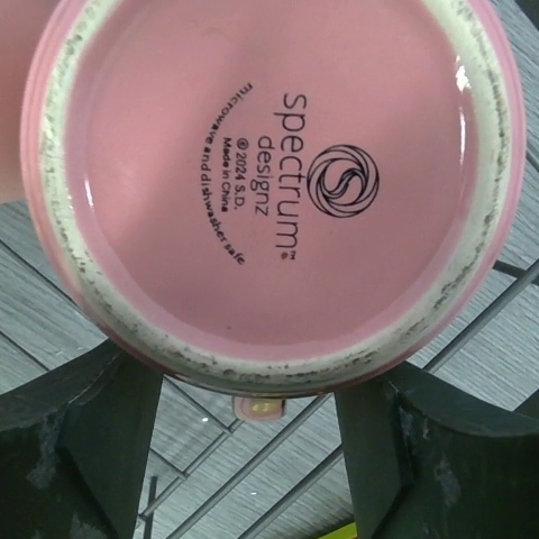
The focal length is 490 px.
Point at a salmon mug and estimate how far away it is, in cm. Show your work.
Location: (273, 145)
Endpoints: (27, 199), (517, 199)
Span in the image = 517 − 27 = 490 px
Physical span ≈ 8.2 cm
Depth = focal length × physical span / span in the image = 490 × 8.2 / 490 = 8.2 cm
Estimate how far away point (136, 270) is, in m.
0.084
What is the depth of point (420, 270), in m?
0.084
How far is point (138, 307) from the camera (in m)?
0.083
